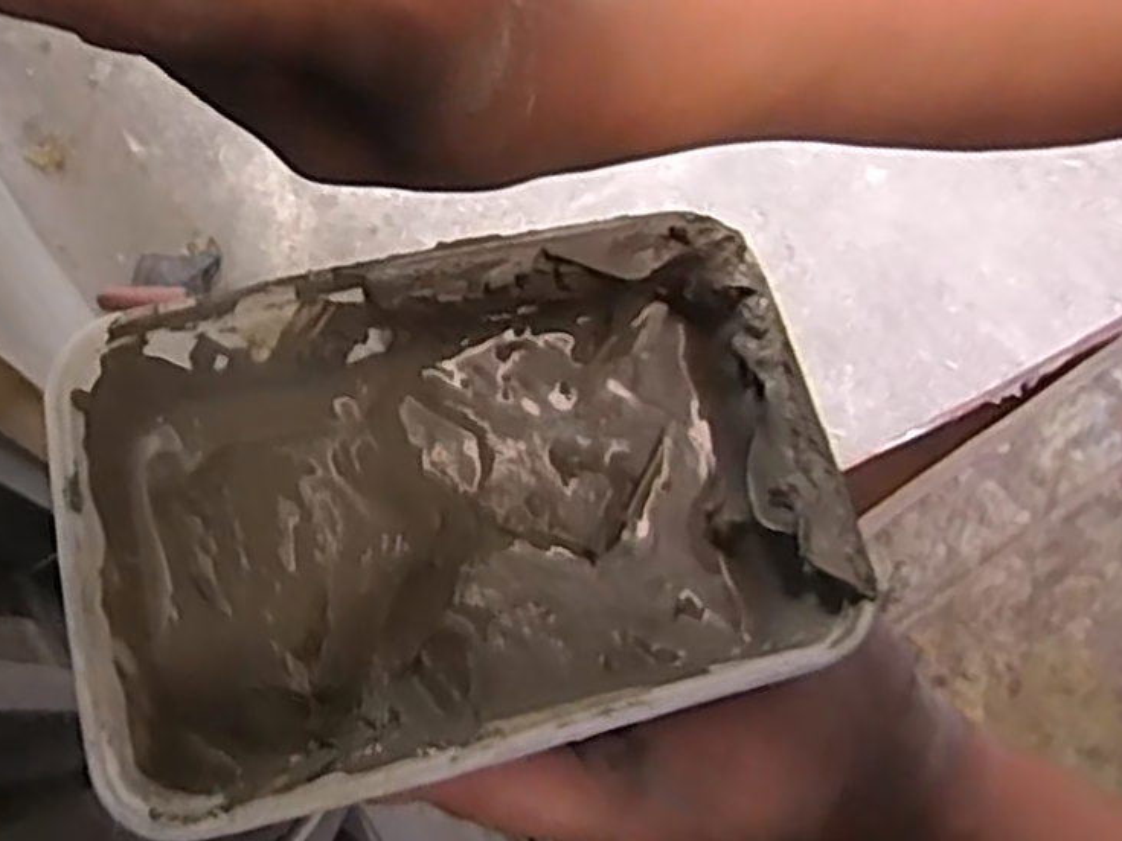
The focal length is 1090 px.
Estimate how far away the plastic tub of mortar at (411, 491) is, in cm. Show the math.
Edges: (61, 595), (823, 423)
True size ≈ 18.5 cm
Apparent size = √((823 − 61)² + (595 − 423)²) = 781 px
Distance from the camera = focal length × true size / apparent size = 1090 × 18.5 / 781 = 25.8 cm
